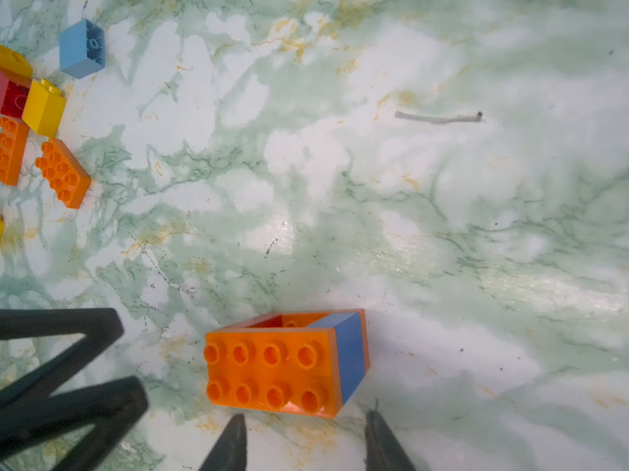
### In an upside-down mirrored copy of this picture, flipped only top to bottom, which half holds the blue plastic brick near (81, 39): left or right?
left

### A crop window starts centred on the image; to move it farther from the blue plastic brick near (81, 39), should it slide right or left?
right

### In the picture, is moving to the tall red plastic brick near (7, 88) from the centre a move towards or away from the right edge?
away from

